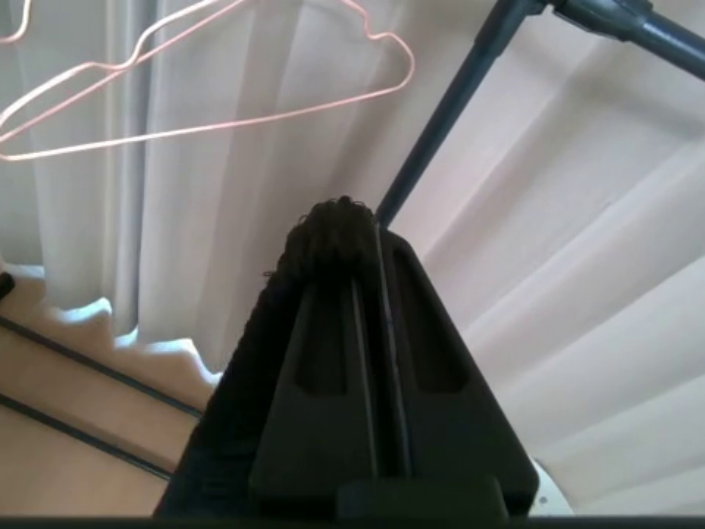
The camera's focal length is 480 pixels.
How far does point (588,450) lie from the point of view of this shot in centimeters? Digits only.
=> 96.7
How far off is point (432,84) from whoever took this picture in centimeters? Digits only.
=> 62.7
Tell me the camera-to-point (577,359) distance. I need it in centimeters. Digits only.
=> 81.0
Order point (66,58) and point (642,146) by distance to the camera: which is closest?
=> point (642,146)
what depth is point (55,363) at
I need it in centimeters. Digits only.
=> 108.8
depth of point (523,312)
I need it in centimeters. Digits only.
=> 78.4
